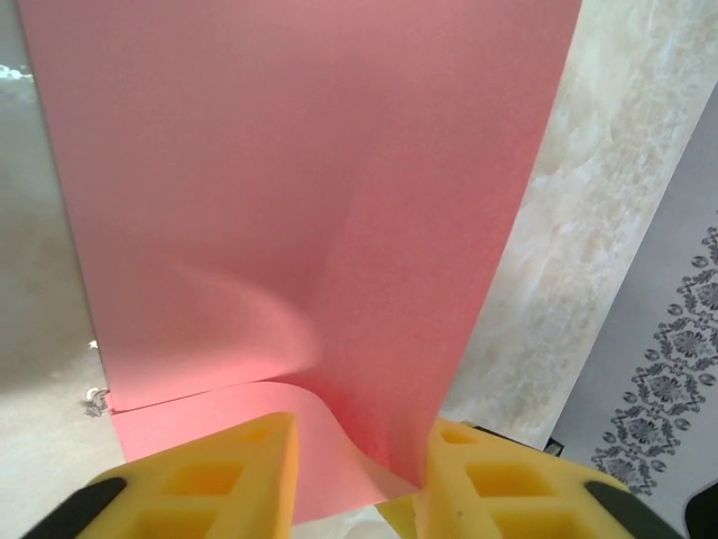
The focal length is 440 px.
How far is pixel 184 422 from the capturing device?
0.370ft

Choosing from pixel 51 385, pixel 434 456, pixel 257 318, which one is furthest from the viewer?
pixel 257 318

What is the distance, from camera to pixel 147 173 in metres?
0.086

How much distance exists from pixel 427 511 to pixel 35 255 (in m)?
0.085

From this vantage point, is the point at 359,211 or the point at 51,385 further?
the point at 359,211

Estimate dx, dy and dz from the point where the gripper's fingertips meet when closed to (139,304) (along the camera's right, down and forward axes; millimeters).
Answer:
(-47, -27, 2)

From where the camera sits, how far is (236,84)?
8.9cm

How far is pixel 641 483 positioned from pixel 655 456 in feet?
0.135

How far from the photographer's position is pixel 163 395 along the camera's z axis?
0.355 feet

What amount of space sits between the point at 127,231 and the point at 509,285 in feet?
0.680

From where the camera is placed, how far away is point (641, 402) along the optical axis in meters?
0.537

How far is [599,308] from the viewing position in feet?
1.397

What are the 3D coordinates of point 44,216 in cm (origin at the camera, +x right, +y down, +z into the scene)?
(-5.7, -1.1, 8.0)

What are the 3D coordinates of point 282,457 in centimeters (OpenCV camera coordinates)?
(-1.2, 3.2, 7.5)

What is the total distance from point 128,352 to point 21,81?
0.186 ft

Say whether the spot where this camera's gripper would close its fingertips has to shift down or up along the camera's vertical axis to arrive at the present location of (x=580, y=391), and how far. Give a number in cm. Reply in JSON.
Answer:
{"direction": "down", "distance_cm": 12.2}

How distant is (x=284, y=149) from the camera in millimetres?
101

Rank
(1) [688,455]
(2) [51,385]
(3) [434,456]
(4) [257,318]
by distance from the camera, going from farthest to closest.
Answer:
1. (1) [688,455]
2. (4) [257,318]
3. (2) [51,385]
4. (3) [434,456]

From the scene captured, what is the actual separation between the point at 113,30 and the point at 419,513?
0.340ft

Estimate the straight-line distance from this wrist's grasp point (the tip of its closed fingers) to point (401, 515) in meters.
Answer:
0.048

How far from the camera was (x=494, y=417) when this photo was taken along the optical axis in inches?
12.83

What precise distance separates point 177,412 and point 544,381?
0.353 metres

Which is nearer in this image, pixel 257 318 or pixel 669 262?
pixel 257 318

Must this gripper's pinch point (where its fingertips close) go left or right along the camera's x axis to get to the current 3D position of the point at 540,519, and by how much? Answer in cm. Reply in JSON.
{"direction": "right", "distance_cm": 2.4}

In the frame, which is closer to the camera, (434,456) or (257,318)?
(434,456)

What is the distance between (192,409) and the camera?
0.371ft

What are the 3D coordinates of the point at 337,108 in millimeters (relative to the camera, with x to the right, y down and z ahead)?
(-3, -39, 105)
